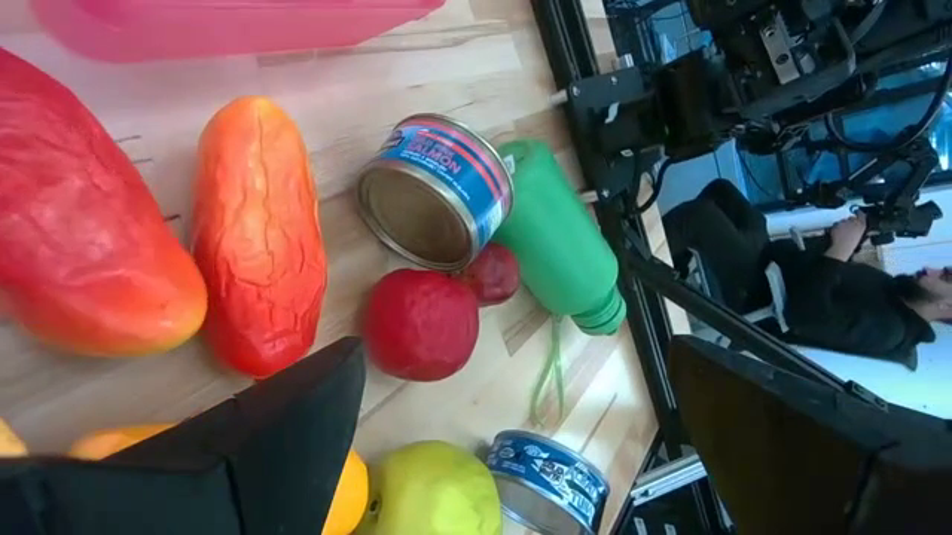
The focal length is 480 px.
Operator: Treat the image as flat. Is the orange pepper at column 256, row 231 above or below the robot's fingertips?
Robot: In the image, the orange pepper at column 256, row 231 is above the robot's fingertips.
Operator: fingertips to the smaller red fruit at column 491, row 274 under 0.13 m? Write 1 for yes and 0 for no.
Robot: 0
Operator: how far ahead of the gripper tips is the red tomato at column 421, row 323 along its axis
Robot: Approximately 0.131 m.
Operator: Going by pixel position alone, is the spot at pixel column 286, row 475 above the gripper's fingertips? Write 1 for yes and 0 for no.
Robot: 0.
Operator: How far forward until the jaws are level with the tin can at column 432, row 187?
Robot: Approx. 0.151 m.
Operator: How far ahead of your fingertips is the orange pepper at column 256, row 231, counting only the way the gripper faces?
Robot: Close to 0.088 m.
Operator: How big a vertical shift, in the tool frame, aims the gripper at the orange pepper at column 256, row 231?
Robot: About 0.006 m up.
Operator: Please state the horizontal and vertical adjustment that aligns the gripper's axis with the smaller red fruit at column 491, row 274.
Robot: You'd move 0.003 m left and 0.055 m down.
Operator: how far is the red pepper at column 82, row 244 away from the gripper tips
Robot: About 0.140 m from the red pepper at column 82, row 244.
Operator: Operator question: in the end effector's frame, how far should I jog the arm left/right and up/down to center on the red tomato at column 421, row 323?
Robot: Move 0.040 m left and 0.055 m down.
